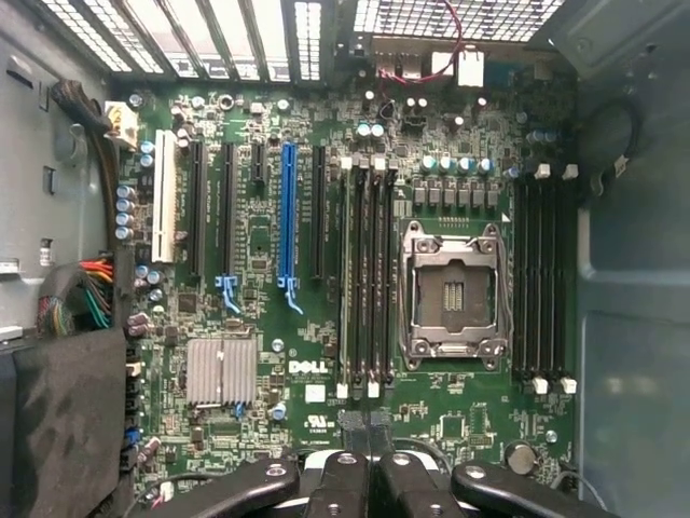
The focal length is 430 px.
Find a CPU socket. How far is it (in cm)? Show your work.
Position in the image: (453, 291)
Endpoints: (453, 235), (453, 357)
Apparent size = 357 - 235 = 122 px
Physical size ≈ 8.5 cm
Depth = focal length · physical size / apparent size = 430 · 8.5 / 122 = 30.0 cm
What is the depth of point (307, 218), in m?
0.29
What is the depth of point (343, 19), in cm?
24.7
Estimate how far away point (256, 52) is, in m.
0.25
